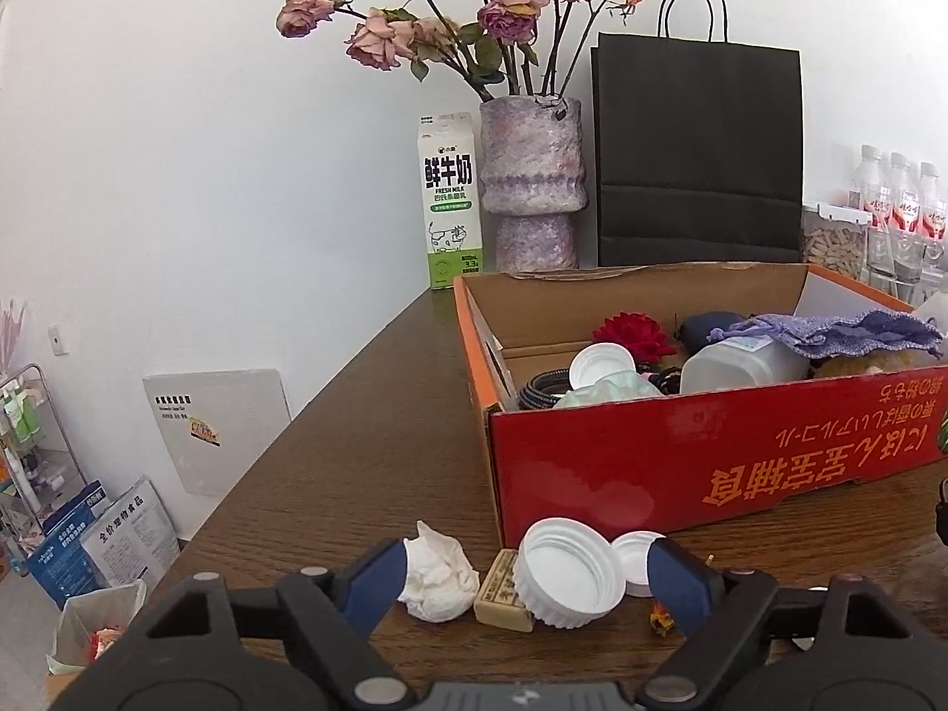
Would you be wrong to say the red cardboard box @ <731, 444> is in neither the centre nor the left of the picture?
No

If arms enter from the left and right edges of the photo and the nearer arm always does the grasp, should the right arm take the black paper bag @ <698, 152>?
Yes

